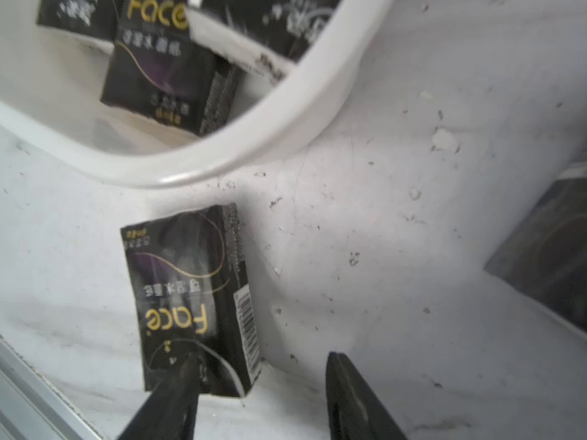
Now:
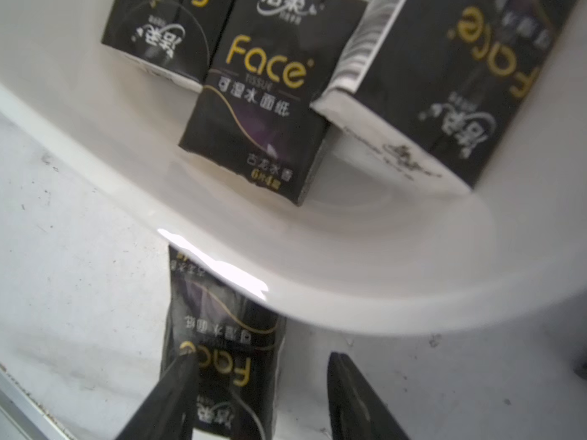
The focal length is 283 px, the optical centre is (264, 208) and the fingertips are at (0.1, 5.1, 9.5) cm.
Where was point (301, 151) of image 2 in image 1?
[195, 85]
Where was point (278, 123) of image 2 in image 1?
[173, 63]
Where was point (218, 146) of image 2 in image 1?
[129, 95]
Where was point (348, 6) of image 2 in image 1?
out of view
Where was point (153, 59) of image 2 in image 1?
[75, 29]
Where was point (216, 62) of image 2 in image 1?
[121, 19]
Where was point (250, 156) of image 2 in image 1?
[152, 97]
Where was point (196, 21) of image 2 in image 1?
out of view
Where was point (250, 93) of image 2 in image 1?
[147, 40]
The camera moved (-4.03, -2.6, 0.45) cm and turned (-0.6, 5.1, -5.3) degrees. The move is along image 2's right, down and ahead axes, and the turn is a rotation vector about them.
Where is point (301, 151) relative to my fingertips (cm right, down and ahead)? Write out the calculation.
Match in image 1: (195, 85)
Lens distortion: small
Without the rotation = (195, 85) rotated by (0.6, -5.1, 5.3) degrees = (180, 71)
Disparity in x = 180 - 301 = -121 px
Pixels from centre = 180 - 264 = -84 px
Depth = (focal length · move right - pixels from centre · move ahead) / disparity = (283 · (-4.03) - (-84) · 0.45) / (-121) = (-1140.49 - (-37.8)) / (-121) = -1102.69 / (-121) = 9.1 cm
Right of the camera = (x - centre x) · depth / focal length = (301 - 264) · 9.1 / 283 = 1.2 cm
Down from the camera = (y - centre y) · depth / focal length = (151 - 208) · 9.1 / 283 = -1.8 cm
Offset = (right, down, depth) - fingertips = (1.2, -1.8, 9.1) - (0.1, 5.1, 9.5) = (1.1, -6.9, -0.4) cm
If I closed now, would that point be between the fingertips? no
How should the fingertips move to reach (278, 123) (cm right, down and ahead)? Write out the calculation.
Match in image 1: (173, 63)
Lens distortion: small
Without the rotation = (173, 63) rotated by (0.6, -5.1, 5.3) degrees = (158, 45)
Disparity in x = 158 - 278 = -120 px
Pixels from centre = 158 - 264 = -106 px
Depth = (focal length · move right - pixels from centre · move ahead) / disparity = (283 · (-4.03) - (-106) · 0.45) / (-120) = (-1140.49 - (-47.7)) / (-120) = -1092.79 / (-120) = 9.1 cm
Right of the camera = (x - centre x) · depth / focal length = (278 - 264) · 9.1 / 283 = 0.5 cm
Down from the camera = (y - centre y) · depth / focal length = (123 - 208) · 9.1 / 283 = -2.7 cm
Offset = (right, down, depth) - fingertips = (0.5, -2.7, 9.1) - (0.1, 5.1, 9.5) = (0.4, -7.8, -0.4) cm
If I closed now, would that point be between the fingertips? no
